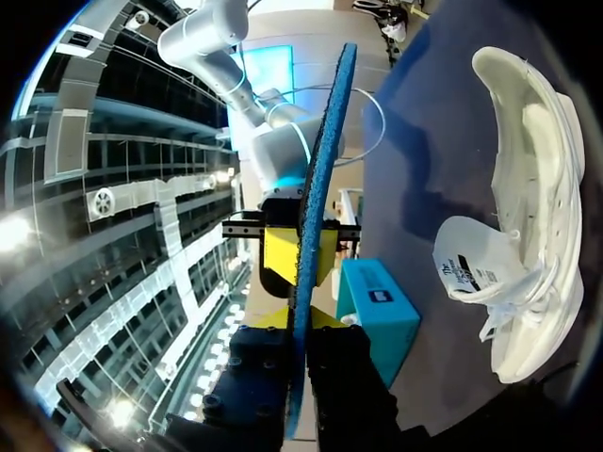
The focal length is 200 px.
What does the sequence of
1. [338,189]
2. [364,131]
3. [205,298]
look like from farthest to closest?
[205,298] > [338,189] > [364,131]

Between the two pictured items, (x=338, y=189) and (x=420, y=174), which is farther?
(x=338, y=189)

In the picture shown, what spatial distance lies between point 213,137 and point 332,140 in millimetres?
7063

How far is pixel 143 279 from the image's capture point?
3.060 metres

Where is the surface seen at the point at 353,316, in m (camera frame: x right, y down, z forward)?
(0.188, 0.301, 0.633)

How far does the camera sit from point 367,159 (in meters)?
0.822

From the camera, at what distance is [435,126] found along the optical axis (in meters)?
0.283

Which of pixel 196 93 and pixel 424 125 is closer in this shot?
pixel 424 125

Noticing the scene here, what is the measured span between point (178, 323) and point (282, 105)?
581.0 cm

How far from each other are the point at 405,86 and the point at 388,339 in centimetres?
61.6

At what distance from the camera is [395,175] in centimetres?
52.8

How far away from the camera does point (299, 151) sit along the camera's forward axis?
0.321 meters

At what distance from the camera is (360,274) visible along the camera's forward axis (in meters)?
0.570

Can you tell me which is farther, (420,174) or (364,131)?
(364,131)

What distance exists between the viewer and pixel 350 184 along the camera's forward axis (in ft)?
7.217

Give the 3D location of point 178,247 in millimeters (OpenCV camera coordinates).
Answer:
(-2954, 400, 4203)

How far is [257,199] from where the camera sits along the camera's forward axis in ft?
7.889

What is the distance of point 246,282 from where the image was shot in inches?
285.79

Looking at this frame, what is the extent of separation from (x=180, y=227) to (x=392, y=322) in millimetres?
5627

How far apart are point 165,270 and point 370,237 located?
4.499 m

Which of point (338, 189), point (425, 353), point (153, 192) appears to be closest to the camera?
point (425, 353)

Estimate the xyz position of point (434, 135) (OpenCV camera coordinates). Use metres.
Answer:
(0.265, -0.188, 0.292)

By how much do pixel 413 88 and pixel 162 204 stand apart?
15.621ft
